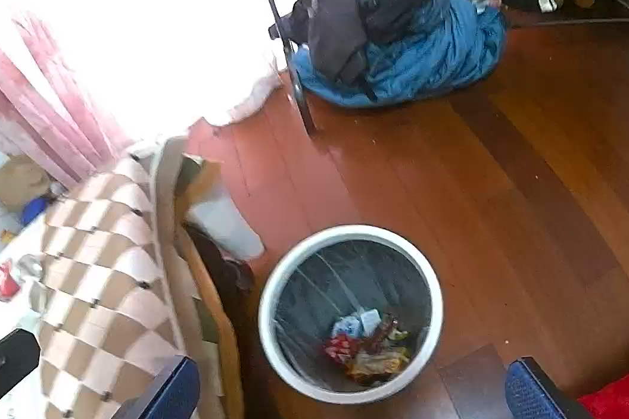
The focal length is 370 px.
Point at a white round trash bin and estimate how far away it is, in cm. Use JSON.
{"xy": [342, 270], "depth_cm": 60.1}
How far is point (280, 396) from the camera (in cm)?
70.8
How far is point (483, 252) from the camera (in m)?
0.756
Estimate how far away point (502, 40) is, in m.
0.839
